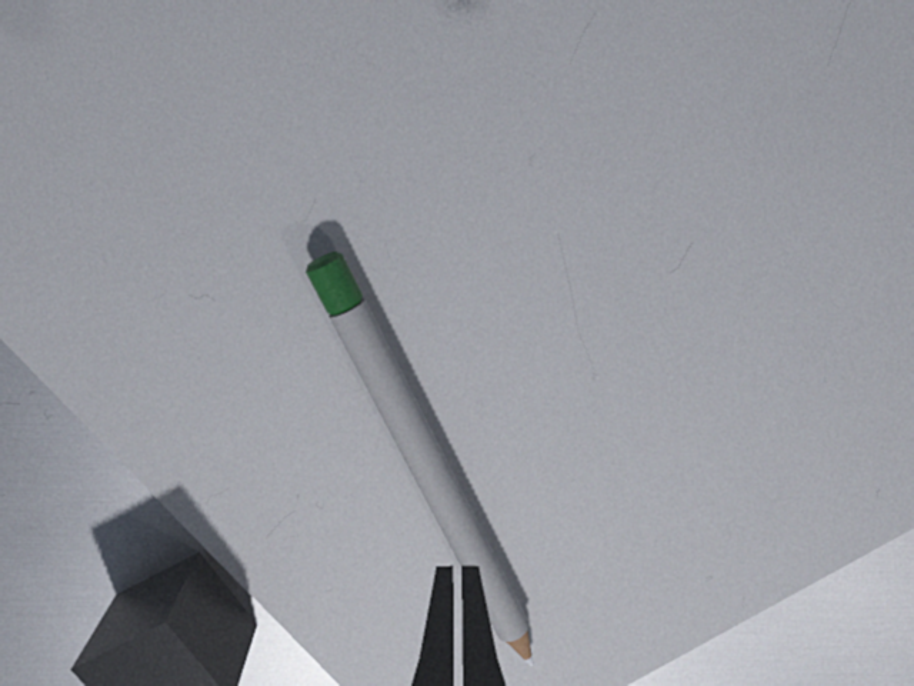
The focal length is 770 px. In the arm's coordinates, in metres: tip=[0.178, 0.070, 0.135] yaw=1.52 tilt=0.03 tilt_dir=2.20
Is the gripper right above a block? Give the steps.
Block: pixel (170, 632)
Spot straight below the gripper: (448, 363)
Offset right in the picture: about -0.063 m
Offset up in the picture: about -0.053 m
Picture right, in the arm's axes = (cos(yaw), sin(yaw)) = (cos(1.52), sin(1.52)) = (0.051, 0.999)
Picture up, in the arm's axes = (-sin(yaw), cos(yaw)) = (-0.999, 0.051)
Move = offset right * picture right + offset up * picture up = -0.063 * (0.051, 0.999) + (-0.053) * (-0.999, 0.051) = (0.050, -0.066) m
Goal = tip + move = (0.178, 0.070) + (0.050, -0.066) = (0.228, 0.004) m
Length of the move = sqrt(0.050^2 + (-0.066)^2) = 0.083 m
Lined up (within 0.02 m)? 0.083 >= 0.02, so no
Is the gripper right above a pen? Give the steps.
Pen: pixel (416, 442)
Spot straight below the gripper: (448, 363)
Offset right in the picture: about -0.008 m
Offset up in the picture: about -0.016 m
Picture right, in the arm's axes = (cos(yaw), sin(yaw)) = (cos(1.52), sin(1.52)) = (0.051, 0.999)
Picture up, in the arm's axes = (-sin(yaw), cos(yaw)) = (-0.999, 0.051)
Move = offset right * picture right + offset up * picture up = -0.008 * (0.051, 0.999) + (-0.016) * (-0.999, 0.051) = (0.016, -0.009) m
Goal = tip + move = (0.178, 0.070) + (0.016, -0.009) = (0.194, 0.061) m
Length of the move = sqrt(0.016^2 + (-0.009)^2) = 0.018 m
Lined up (within 0.02 m)? 0.018 < 0.02, so yes
